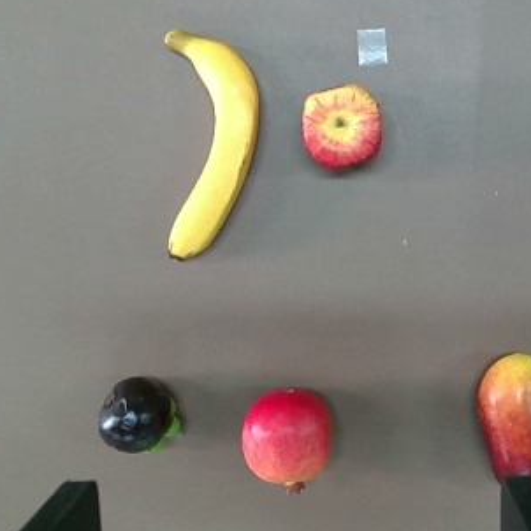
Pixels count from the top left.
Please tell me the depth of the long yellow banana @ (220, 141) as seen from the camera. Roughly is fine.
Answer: Approximately 55 centimetres.
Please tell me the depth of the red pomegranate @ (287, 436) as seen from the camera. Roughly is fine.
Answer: Approximately 54 centimetres.
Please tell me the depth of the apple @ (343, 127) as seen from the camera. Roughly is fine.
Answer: Approximately 54 centimetres.
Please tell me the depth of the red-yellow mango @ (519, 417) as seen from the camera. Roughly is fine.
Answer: Approximately 55 centimetres.
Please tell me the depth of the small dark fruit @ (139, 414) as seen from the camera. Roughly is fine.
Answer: Approximately 55 centimetres.
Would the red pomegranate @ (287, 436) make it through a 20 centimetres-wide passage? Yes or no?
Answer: yes
